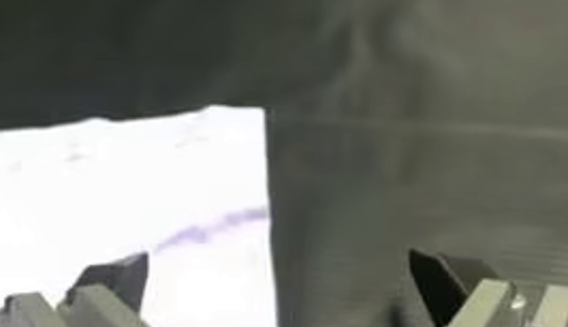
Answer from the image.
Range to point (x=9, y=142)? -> about 30.5 cm
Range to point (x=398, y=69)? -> about 32.4 cm
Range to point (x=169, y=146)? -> about 29.6 cm
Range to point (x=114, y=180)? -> about 28.6 cm
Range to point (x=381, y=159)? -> about 29.0 cm
